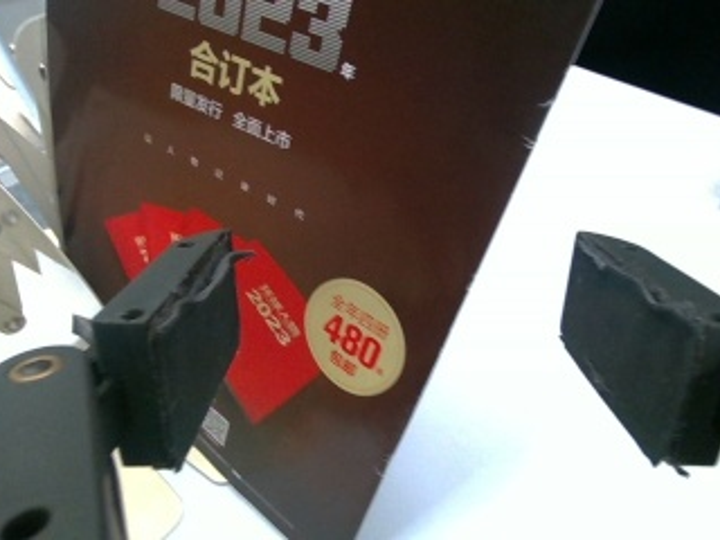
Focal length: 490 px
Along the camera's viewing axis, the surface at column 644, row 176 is 15.7 inches out.
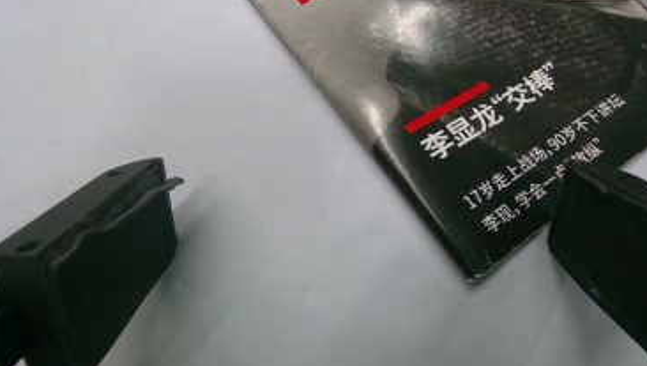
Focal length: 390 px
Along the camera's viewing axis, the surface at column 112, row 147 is 4.3 inches out.
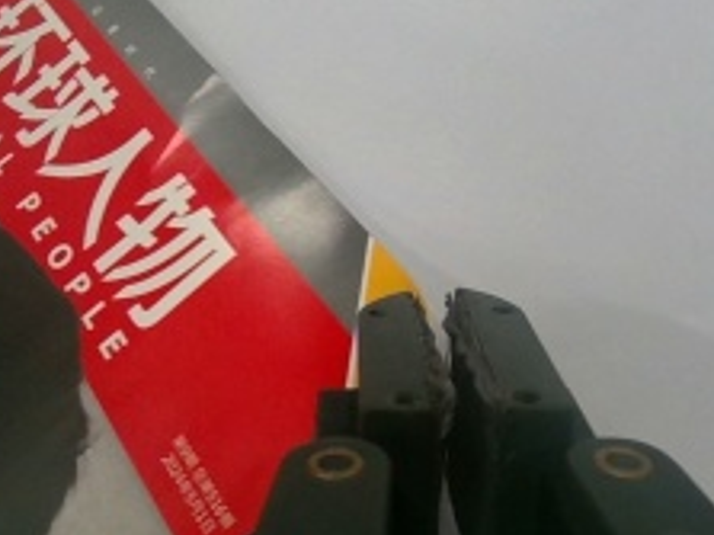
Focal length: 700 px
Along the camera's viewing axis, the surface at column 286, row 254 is 5.9 inches out.
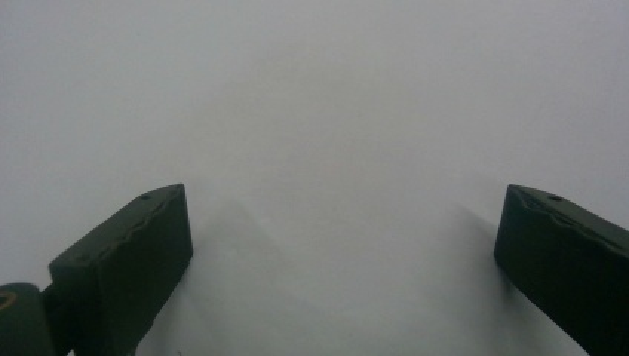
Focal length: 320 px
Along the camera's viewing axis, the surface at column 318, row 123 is 4.7 inches out.
